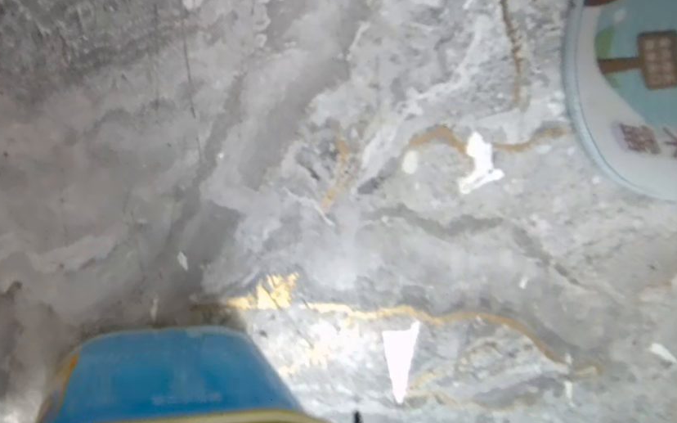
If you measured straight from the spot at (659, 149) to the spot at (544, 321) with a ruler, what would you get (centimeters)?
5.0 centimeters
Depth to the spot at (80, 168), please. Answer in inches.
4.2 inches
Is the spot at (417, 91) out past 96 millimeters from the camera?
yes
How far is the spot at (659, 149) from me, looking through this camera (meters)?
0.145 meters
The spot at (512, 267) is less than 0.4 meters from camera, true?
yes
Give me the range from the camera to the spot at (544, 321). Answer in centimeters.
17.0 centimeters
